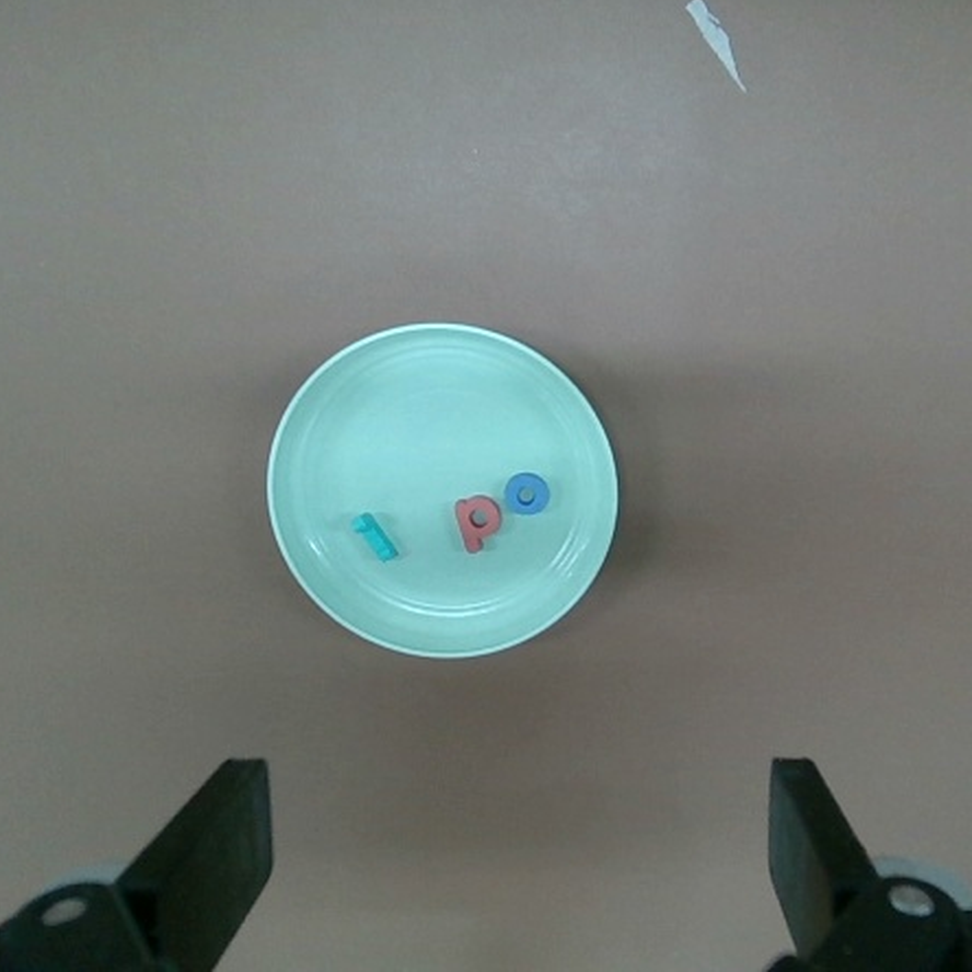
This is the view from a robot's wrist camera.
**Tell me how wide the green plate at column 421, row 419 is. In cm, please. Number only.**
19.9

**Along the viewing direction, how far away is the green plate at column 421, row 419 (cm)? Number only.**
49.3

